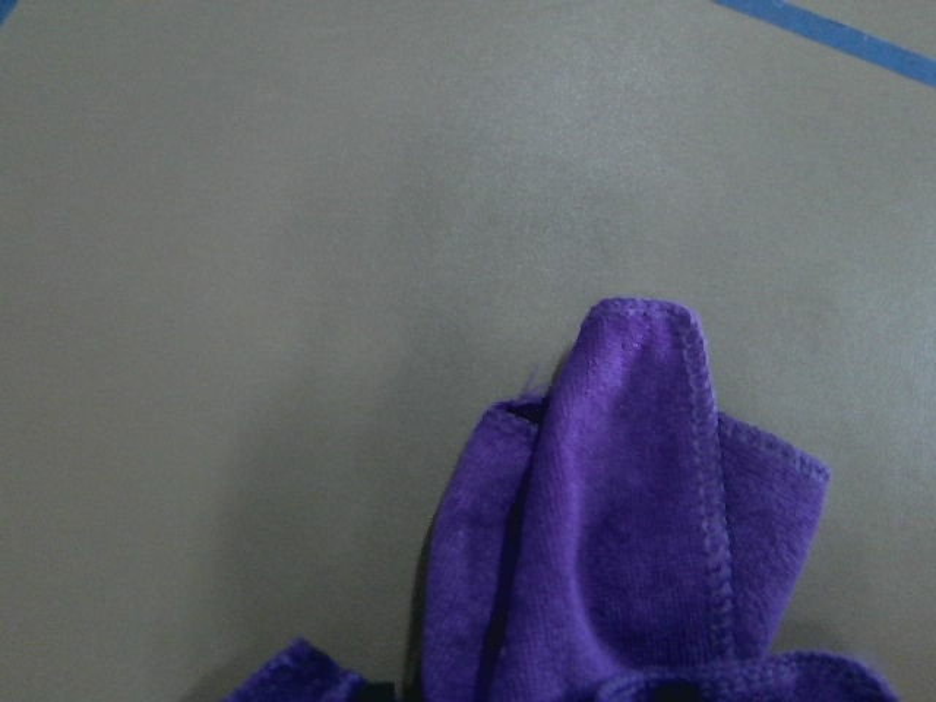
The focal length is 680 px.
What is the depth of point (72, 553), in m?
0.15
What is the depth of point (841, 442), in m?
0.18
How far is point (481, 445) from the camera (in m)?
0.16
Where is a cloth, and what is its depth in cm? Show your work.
Position in the image: (622, 534)
Edge pixels: (442, 500), (822, 500)
Size in the image = 822 − 442 = 380 px
Actual size ≈ 8.7 cm
Depth = focal length × actual size / size in the image = 680 × 8.7 / 380 = 15.6 cm
